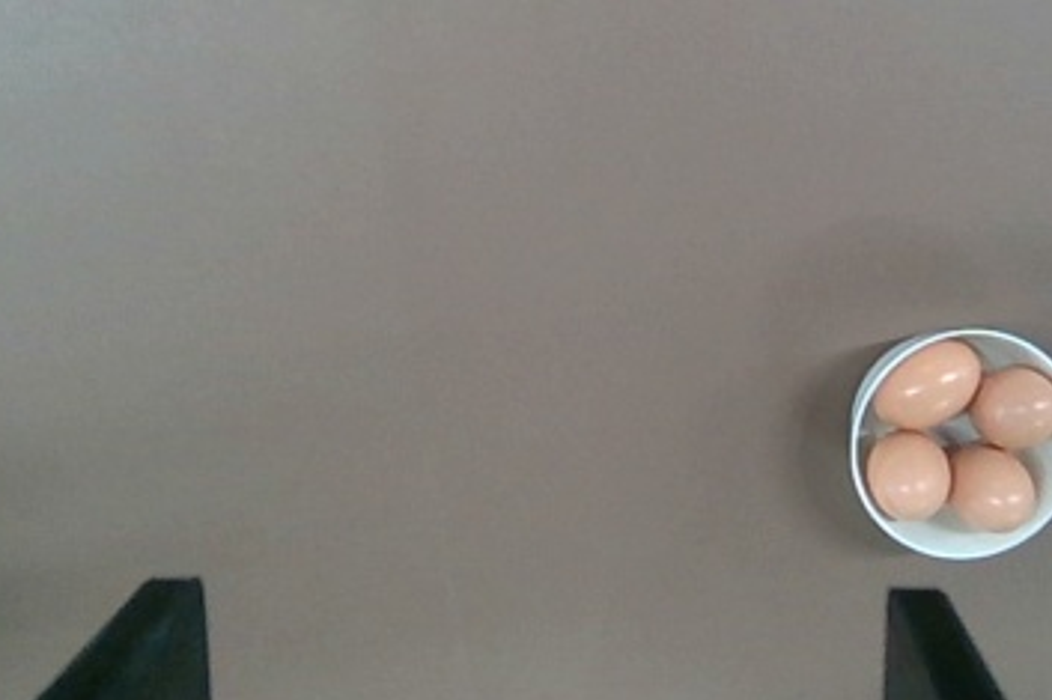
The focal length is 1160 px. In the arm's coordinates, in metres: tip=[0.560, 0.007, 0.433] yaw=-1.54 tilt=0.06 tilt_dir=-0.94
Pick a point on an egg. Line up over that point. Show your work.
Egg: at (928, 388)
Spot straight below the gripper: (566, 237)
Gap right in the picture ~ 0.179 m
Gap up in the picture ~ -0.075 m
Picture right, in the arm's axes = (cos(yaw), sin(yaw)) = (cos(-1.54), sin(-1.54)) = (0.031, -1.000)
Picture up, in the arm's axes = (-sin(yaw), cos(yaw)) = (1.000, 0.031)
Move = gap right * picture right + gap up * picture up = 0.179 * (0.031, -1.000) + (-0.075) * (1.000, 0.031) = (-0.069, -0.181) m
Target = tip + move = (0.560, 0.007) + (-0.069, -0.181) = (0.491, -0.174) m
Distance to move = sqrt((-0.069)**2 + (-0.181)**2) = 0.194 m
Lined up to begin with (within 0.02 m)? 0.194 >= 0.02, so no
